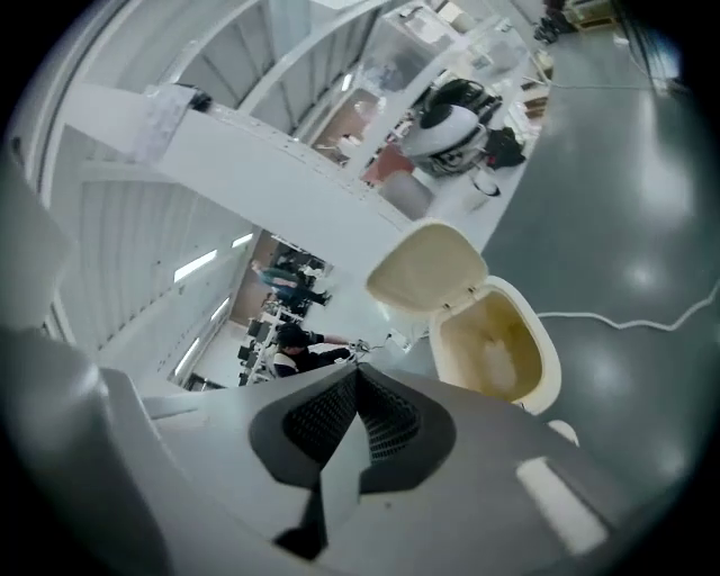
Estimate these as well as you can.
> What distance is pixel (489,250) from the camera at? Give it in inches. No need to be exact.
28 inches
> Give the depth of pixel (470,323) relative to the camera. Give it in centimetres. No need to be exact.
37 centimetres
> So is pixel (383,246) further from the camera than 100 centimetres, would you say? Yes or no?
No
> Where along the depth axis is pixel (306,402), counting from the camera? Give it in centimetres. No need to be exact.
6 centimetres
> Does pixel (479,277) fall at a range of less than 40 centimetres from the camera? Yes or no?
Yes
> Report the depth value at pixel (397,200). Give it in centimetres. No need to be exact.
72 centimetres
